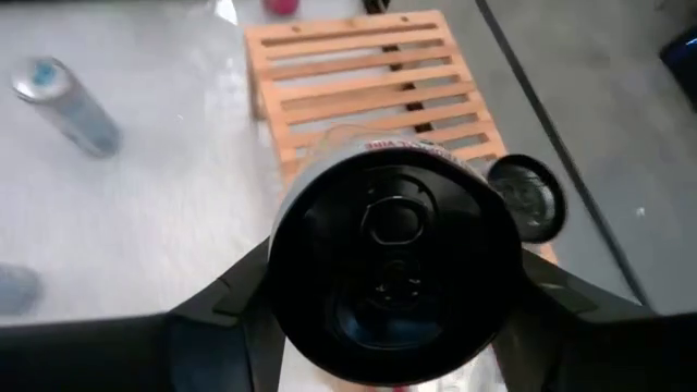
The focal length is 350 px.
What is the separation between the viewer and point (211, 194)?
1.602 ft

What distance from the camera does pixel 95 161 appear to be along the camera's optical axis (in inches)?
18.49

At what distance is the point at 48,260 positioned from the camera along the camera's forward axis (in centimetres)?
42.1

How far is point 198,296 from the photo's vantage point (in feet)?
0.22

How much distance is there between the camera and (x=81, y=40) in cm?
51.9

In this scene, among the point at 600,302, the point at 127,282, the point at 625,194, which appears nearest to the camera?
the point at 600,302

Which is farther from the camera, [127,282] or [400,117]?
[127,282]

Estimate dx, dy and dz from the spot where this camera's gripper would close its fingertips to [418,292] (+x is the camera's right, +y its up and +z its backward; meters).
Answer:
(0.007, -0.005, 0.024)

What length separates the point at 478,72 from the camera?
169.6 cm

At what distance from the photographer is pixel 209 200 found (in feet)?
1.59

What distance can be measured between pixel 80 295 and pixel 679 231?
224.5cm

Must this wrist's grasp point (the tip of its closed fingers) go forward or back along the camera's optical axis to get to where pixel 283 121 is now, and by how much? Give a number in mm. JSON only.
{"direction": "forward", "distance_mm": 251}

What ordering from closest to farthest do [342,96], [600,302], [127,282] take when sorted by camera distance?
[600,302]
[342,96]
[127,282]

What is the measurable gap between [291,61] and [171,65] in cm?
24.2

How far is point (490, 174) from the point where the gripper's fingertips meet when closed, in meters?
0.12

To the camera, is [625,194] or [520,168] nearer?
[520,168]

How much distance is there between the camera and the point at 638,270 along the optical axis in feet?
4.98

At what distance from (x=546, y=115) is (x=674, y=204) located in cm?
75.8

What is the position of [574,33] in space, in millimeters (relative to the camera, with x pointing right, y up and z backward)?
(1266, 911, -1947)

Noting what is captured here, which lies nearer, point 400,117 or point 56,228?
point 400,117

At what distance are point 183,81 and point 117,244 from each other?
0.842ft

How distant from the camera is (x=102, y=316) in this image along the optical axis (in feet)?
1.36

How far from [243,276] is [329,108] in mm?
317

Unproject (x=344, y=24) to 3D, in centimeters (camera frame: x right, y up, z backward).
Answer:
(-0.3, 20.4, -41.6)

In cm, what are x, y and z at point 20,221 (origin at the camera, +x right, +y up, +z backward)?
(-40.1, -3.1, -42.8)

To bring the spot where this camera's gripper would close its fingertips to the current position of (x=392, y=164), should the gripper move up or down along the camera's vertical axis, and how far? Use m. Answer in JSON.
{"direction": "up", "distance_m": 0.025}

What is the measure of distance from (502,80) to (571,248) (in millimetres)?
845
